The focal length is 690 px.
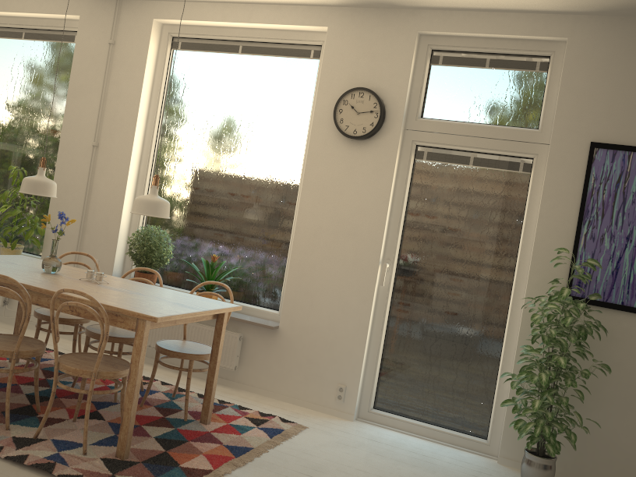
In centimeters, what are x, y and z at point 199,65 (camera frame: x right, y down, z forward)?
(-97, -142, 561)

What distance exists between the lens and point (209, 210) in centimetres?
554

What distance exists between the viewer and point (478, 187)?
4.71 meters

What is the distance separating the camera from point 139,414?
4221 mm

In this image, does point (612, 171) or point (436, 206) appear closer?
point (612, 171)

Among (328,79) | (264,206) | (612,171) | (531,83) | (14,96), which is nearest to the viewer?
(612,171)

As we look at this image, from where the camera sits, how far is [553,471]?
4043 millimetres

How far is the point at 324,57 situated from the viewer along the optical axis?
5.02 meters

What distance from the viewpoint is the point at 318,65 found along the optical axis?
5.22 meters

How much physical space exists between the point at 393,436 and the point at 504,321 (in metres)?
1.06

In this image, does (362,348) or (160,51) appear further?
(160,51)

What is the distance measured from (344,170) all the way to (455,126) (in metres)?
0.83

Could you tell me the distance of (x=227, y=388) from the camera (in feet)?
16.9

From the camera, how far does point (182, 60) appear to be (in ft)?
18.6

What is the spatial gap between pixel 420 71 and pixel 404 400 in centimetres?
230

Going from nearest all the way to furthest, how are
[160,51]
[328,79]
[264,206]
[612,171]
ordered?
[612,171], [328,79], [264,206], [160,51]

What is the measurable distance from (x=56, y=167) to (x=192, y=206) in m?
1.33

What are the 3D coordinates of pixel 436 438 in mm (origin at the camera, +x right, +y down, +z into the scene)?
(795, 1346, 4737)

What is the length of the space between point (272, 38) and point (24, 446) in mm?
3407

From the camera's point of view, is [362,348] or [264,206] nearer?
[362,348]

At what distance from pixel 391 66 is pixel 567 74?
3.81ft

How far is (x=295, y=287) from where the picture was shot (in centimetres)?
505

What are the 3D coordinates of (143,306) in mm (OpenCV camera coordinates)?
(-919, 359, 3632)
